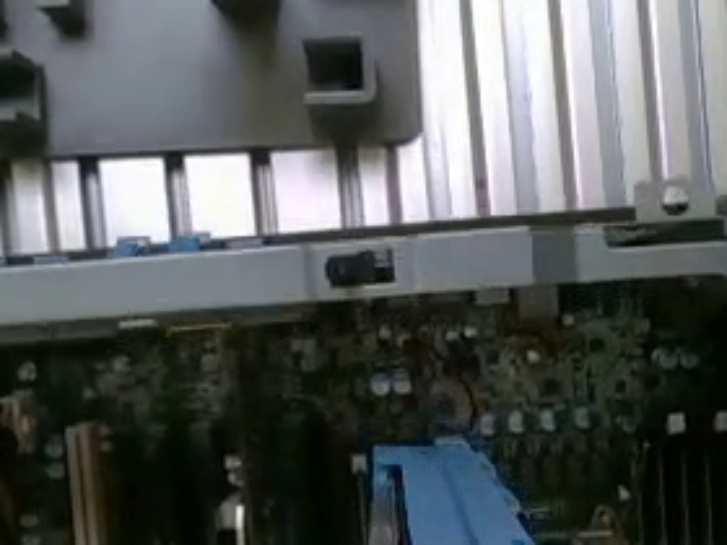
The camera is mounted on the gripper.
1. So how far away from us is the surface at [331, 447] in this picture?
a. 200.6 cm
b. 44.8 cm
c. 94.9 cm
b.
2. what depth is the surface at [211, 232] at
a. 30.6 cm
b. 46.5 cm
b.
3. What's the as-the-crow-flies distance from the surface at [164, 317] to the surface at [331, 447]?
a. 9.8 cm
b. 15.4 cm
b.
4. Is it the surface at [702, 227] or the surface at [484, 320] that's closer to the camera?
a. the surface at [484, 320]
b. the surface at [702, 227]
b.
